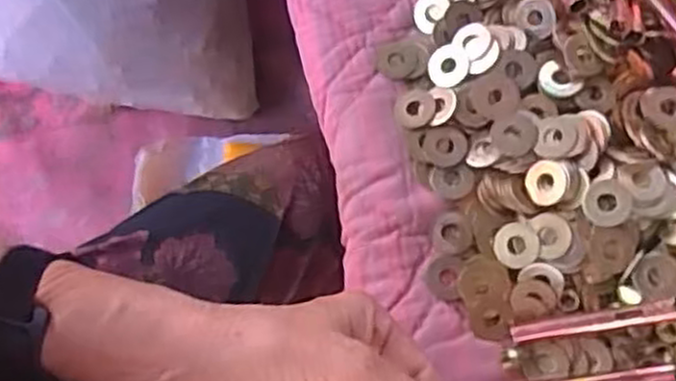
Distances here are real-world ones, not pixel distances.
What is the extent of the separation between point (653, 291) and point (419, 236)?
0.125 meters

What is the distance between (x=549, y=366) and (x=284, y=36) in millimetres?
720

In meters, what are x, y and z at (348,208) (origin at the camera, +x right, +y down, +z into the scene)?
(0.006, 0.010, 0.443)

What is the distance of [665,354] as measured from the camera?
16.19 inches

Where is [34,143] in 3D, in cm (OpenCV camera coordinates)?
(-41.0, -6.3, 100.5)

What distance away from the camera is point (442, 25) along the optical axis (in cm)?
46.9

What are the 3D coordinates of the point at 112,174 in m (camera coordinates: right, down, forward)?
(-0.317, -0.022, 1.053)

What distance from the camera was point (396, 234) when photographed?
1.424ft

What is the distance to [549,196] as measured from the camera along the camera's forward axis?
0.424 meters

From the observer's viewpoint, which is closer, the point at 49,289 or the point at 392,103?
the point at 49,289

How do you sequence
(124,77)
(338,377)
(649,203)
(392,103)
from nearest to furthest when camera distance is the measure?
(338,377), (649,203), (392,103), (124,77)

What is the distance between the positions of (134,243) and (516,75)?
0.843ft

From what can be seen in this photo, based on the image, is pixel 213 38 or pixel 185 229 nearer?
pixel 185 229

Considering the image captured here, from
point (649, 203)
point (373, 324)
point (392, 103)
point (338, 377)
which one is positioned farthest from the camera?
point (392, 103)

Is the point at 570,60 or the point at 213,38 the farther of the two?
the point at 213,38

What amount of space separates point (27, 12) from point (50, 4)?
0.038 m

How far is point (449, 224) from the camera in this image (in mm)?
439

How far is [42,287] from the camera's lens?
349 millimetres

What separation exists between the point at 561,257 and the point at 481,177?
62mm

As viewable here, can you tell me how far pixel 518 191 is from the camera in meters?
0.433

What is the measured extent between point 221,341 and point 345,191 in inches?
5.55

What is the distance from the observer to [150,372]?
0.344 m

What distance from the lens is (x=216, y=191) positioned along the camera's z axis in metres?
0.482
